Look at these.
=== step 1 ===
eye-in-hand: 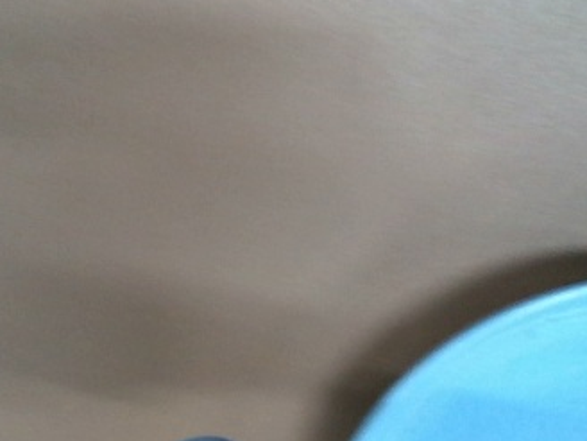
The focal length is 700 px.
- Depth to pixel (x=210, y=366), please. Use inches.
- It's about 9 inches away.
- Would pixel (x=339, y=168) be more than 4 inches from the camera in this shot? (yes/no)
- Yes.
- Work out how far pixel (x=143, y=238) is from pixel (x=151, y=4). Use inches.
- Close to 3 inches.
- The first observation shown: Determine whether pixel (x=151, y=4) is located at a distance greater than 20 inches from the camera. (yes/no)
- No.
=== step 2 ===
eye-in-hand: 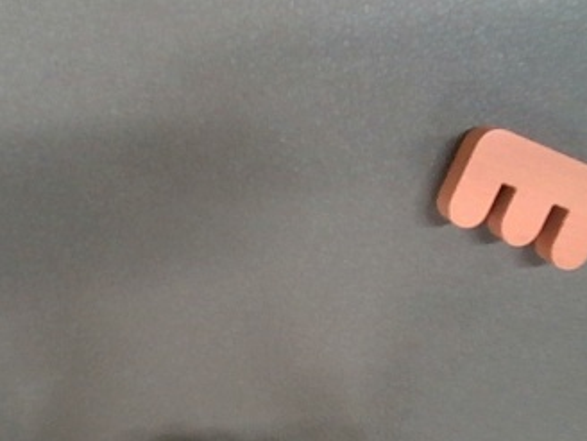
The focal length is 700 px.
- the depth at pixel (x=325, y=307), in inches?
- That's 6 inches.
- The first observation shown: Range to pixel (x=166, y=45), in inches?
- The depth is 8 inches.
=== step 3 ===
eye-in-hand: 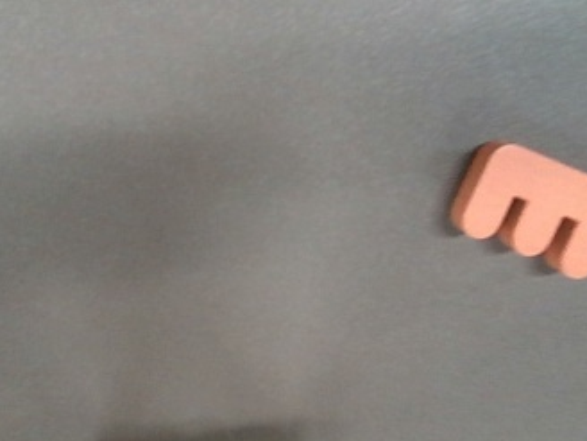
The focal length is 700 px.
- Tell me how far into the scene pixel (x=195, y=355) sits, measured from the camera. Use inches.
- 6 inches.
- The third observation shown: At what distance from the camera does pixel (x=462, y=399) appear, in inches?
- Approximately 6 inches.
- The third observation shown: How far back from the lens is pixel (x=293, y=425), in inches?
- About 6 inches from the camera.
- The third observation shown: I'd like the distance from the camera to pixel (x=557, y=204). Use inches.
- Somewhere near 6 inches.
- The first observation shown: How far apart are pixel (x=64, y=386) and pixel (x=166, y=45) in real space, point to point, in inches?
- I get 5 inches.
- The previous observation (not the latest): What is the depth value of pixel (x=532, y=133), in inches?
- Roughly 6 inches from the viewpoint.
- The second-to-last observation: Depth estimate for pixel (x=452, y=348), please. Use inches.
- Roughly 6 inches from the viewpoint.
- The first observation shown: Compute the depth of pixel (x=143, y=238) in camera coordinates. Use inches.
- About 9 inches.
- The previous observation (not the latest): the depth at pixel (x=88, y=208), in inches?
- Approximately 5 inches.
